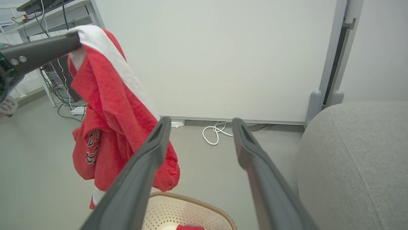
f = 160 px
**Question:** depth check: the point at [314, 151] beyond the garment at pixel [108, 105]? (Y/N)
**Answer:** Y.

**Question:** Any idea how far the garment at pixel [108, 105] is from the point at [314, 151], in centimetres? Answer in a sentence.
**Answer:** I get 40 cm.

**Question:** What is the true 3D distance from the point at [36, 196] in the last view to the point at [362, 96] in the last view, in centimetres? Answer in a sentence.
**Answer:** My estimate is 150 cm.

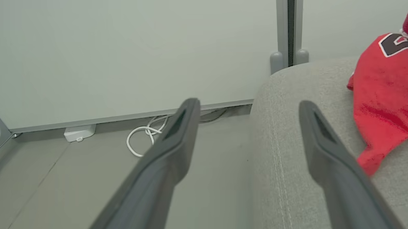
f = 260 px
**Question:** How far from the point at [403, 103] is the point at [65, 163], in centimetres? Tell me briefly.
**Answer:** About 95 cm, straight-line.

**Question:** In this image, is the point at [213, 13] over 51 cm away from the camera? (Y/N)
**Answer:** Y.

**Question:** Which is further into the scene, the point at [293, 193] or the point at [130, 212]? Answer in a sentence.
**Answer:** The point at [293, 193], it's more distant.

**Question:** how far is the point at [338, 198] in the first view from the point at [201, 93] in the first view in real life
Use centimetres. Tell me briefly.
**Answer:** About 66 cm apart.

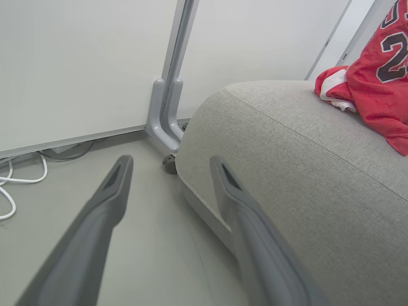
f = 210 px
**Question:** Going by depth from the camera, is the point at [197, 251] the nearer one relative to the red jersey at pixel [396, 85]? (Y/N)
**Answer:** N.

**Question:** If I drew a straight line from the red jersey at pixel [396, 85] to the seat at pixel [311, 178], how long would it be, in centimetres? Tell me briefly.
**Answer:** ~20 cm

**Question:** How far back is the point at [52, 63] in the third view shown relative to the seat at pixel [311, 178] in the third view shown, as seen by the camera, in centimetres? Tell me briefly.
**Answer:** About 9 cm further away.

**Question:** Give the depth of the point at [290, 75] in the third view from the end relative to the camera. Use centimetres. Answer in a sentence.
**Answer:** The camera is 63 cm from the point at [290, 75] in the third view from the end.

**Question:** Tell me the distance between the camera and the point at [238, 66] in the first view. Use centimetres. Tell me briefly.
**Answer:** Roughly 67 cm.

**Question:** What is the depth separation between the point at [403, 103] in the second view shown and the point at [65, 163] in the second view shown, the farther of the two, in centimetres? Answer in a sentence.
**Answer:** The point at [65, 163] in the second view shown is farther by 69 cm.

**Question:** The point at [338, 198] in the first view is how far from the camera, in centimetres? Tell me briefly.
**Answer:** Around 23 cm.

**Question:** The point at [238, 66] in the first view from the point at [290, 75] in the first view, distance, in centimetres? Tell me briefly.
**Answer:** Best guess: 21 cm.

